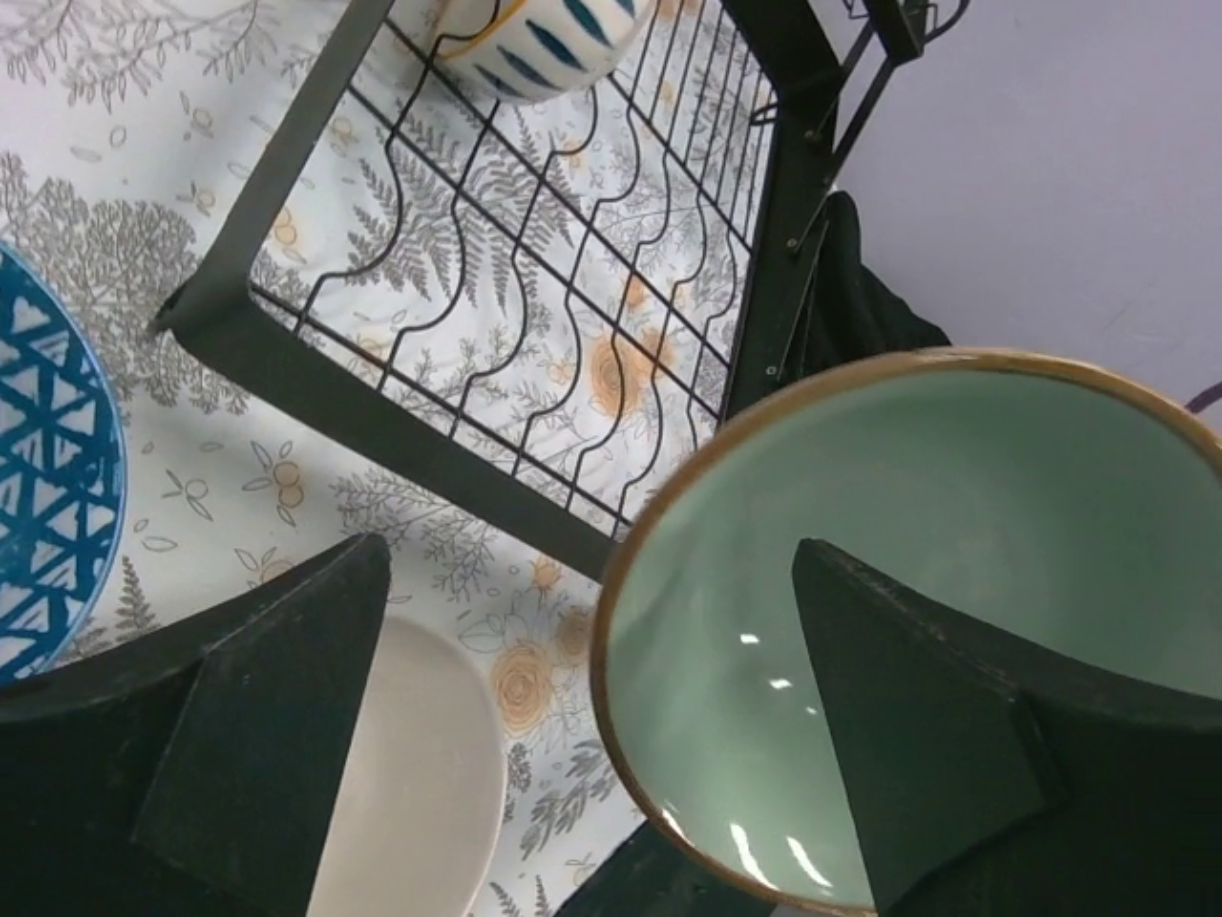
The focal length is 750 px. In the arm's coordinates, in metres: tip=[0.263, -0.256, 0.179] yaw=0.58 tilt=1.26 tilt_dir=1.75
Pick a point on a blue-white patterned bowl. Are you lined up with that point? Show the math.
Blue-white patterned bowl: pixel (62, 430)
Where the gripper would land if lowered vertically: (589, 556)
Offset right in the image ≈ -0.068 m
Offset up in the image ≈ 0.027 m
Image right, in the arm's axes = (cos(yaw), sin(yaw)) = (cos(0.58), sin(0.58)) = (0.836, 0.548)
Image up, in the arm's axes = (-sin(yaw), cos(yaw)) = (-0.548, 0.836)
Move = offset right · image right + offset up · image up = -0.068 · (0.836, 0.548) + 0.027 · (-0.548, 0.836) = (-0.072, -0.015) m
Target = tip + move = (0.263, -0.256) + (-0.072, -0.015) = (0.191, -0.271) m
Distance to move = √((-0.072)² + (-0.015)²) = 0.074 m
Lined up (within 0.02 m)? 0.074 ≥ 0.02, so no
